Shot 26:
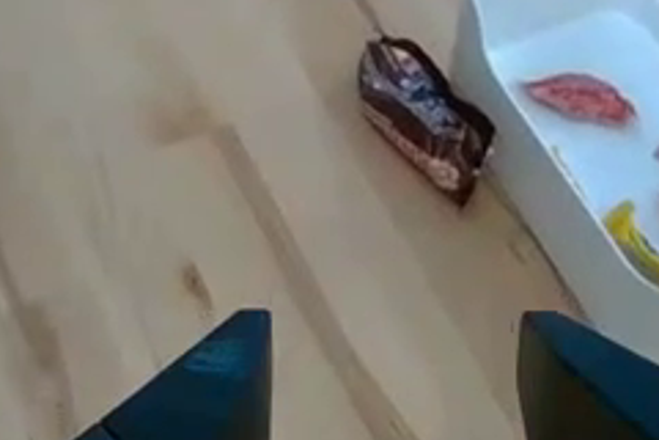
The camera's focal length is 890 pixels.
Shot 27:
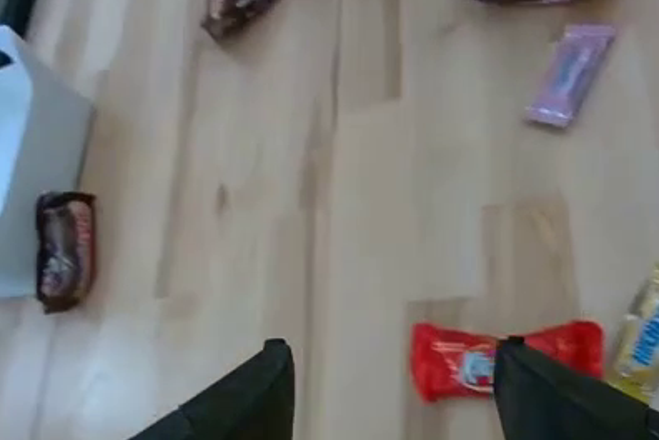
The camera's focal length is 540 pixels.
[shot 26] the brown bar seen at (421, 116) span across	1.5 inches
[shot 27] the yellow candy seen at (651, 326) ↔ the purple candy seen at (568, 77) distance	5.4 inches
